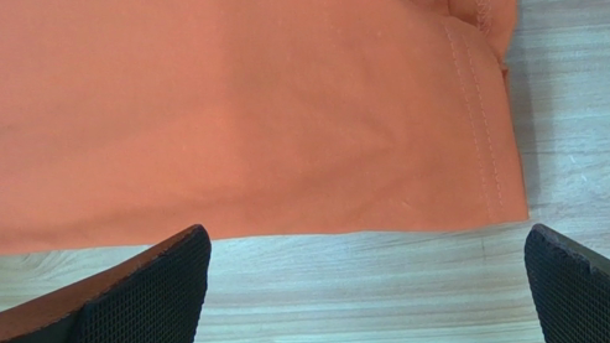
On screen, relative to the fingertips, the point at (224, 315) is lower.
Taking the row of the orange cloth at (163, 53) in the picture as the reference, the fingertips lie below it.
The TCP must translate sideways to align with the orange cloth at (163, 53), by 11 cm left.
